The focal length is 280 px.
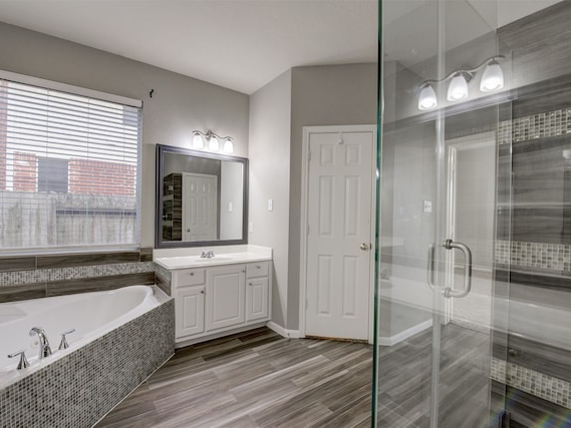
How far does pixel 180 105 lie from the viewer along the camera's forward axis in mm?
3020

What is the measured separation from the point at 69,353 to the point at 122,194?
1596mm

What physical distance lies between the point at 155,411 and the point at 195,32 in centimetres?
278

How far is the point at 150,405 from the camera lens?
1787 mm

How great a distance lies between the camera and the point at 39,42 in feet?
7.55

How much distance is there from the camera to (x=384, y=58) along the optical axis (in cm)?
106

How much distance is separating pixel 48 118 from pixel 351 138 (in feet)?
8.83

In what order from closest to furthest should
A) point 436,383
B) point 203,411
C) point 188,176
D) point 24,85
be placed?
point 436,383
point 203,411
point 24,85
point 188,176

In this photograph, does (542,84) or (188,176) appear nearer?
(542,84)

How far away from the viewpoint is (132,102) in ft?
8.96

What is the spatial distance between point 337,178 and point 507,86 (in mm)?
1534

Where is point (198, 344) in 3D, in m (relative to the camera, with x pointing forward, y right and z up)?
(2.66, -0.83, -1.23)

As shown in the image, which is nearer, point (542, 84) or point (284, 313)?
point (542, 84)

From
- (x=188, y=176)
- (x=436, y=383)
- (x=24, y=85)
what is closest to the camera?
(x=436, y=383)

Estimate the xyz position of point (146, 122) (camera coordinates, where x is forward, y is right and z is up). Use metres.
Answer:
(2.81, -1.40, 0.91)

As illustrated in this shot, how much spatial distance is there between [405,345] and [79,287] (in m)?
2.62

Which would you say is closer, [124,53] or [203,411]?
[203,411]

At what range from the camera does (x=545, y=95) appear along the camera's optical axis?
1.35 metres

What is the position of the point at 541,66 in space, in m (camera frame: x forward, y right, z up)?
(1.36, 1.19, 0.69)

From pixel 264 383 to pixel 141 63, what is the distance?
10.2 feet

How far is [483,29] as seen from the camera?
4.73 ft

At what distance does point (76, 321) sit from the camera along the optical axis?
229 cm

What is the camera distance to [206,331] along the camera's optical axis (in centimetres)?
264
